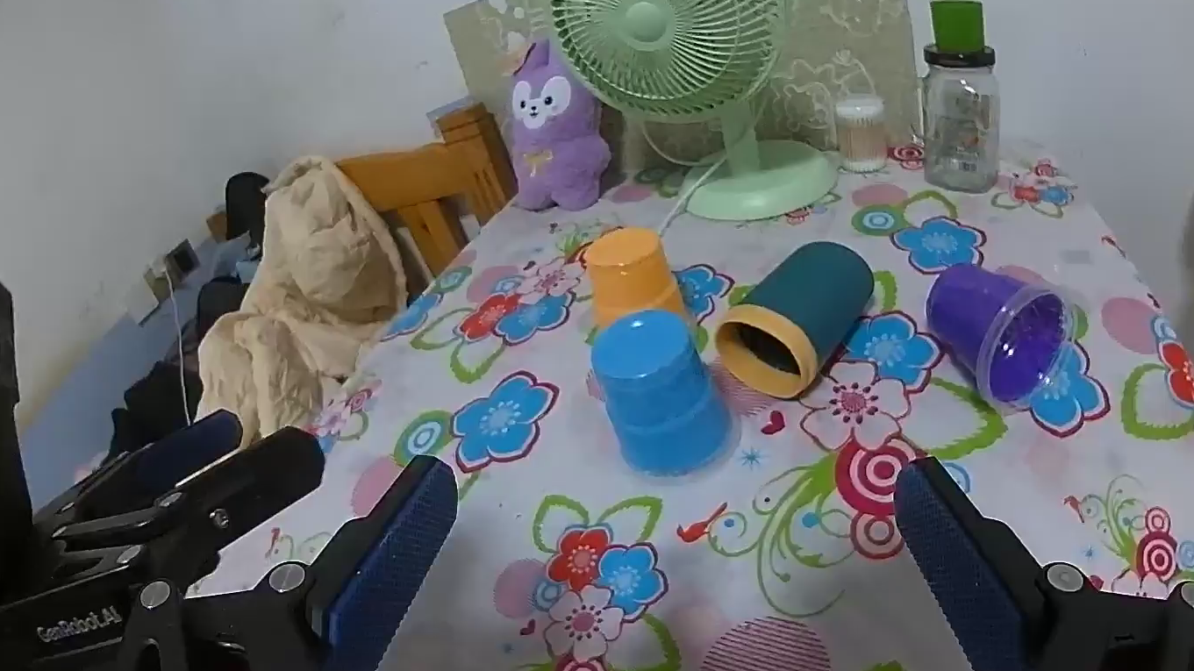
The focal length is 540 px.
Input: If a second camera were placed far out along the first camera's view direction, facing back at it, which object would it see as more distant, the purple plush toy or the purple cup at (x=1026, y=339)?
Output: The purple cup
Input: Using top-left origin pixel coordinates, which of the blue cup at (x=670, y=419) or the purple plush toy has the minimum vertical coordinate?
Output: The purple plush toy
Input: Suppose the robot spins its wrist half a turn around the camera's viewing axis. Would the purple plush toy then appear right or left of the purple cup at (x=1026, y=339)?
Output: Right
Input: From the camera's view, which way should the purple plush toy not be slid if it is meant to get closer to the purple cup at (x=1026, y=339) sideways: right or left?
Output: Left
